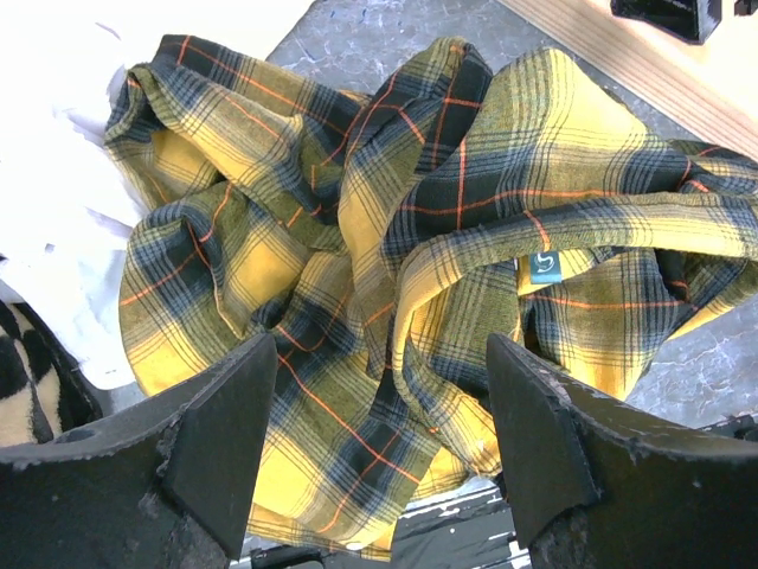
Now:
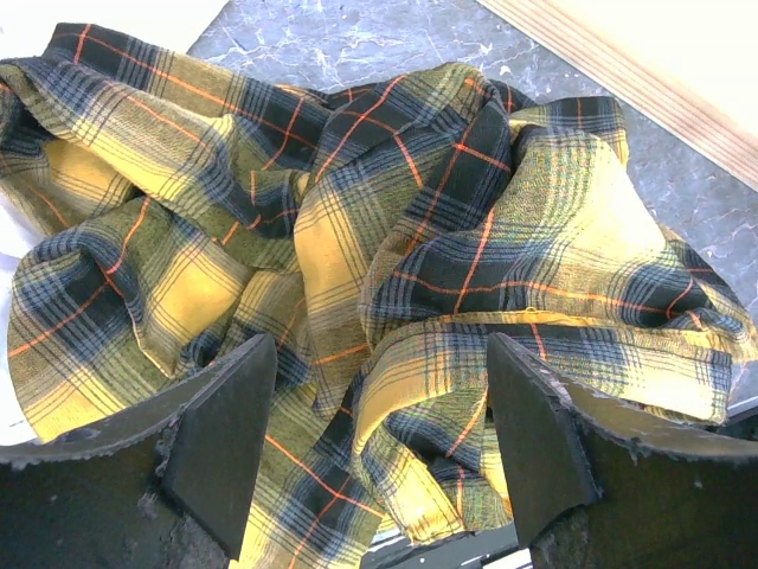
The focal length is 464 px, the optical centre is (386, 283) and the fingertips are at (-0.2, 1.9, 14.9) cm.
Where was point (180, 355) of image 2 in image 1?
[250, 319]
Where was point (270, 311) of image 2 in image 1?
[326, 287]
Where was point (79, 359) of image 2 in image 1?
[172, 314]
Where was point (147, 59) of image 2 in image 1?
[233, 65]
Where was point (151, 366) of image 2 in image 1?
[225, 328]
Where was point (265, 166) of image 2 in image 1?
[324, 162]
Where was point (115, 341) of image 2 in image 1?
[199, 302]
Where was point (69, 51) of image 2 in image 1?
[173, 57]
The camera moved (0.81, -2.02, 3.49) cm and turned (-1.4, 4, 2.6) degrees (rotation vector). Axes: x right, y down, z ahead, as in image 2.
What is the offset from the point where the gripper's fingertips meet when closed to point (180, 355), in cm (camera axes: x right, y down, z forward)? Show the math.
Match in image 1: (250, 319)
Lens distortion: small
With the camera's turn undone = (250, 319) rotated by (1.4, -4, -2.6) degrees = (216, 315)
Parallax in y = 315 - 355 = -40 px
Pixels from centre = 315 - 283 = 32 px
Depth = (focal length * move down - pixels from centre * move ahead) / parallax = (464 * (-2.02) - 32 * 3.49) / (-40) = (-937.28 - 111.68) / (-40) = -1048.96 / (-40) = 26.2 cm
Right of the camera = (x - centre x) * depth / focal length = (180 - 386) * 26.2 / 464 = -11.6 cm
Down from the camera = (y - centre y) * depth / focal length = (355 - 283) * 26.2 / 464 = 4.1 cm
Offset = (right, down, depth) - fingertips = (-11.6, 4.1, 26.2) - (-0.2, 1.9, 14.9) = (-11.4, 2.2, 11.3) cm
Between the fingers? no
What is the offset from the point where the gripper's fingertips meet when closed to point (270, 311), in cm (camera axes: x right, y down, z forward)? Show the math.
Match in image 1: (326, 287)
Lens distortion: small
With the camera's turn undone = (326, 287) rotated by (1.4, -4, -2.6) degrees = (293, 279)
Parallax in y = 279 - 311 = -32 px
Pixels from centre = 279 - 283 = -4 px
Depth = (focal length * move down - pixels from centre * move ahead) / parallax = (464 * (-2.02) - (-4) * 3.49) / (-32) = (-937.28 - (-13.96)) / (-32) = -923.32 / (-32) = 28.9 cm
Right of the camera = (x - centre x) * depth / focal length = (270 - 386) * 28.9 / 464 = -7.2 cm
Down from the camera = (y - centre y) * depth / focal length = (311 - 283) * 28.9 / 464 = 1.7 cm
Offset = (right, down, depth) - fingertips = (-7.2, 1.7, 28.9) - (-0.2, 1.9, 14.9) = (-7.0, -0.2, 14.0) cm
Between the fingers? no
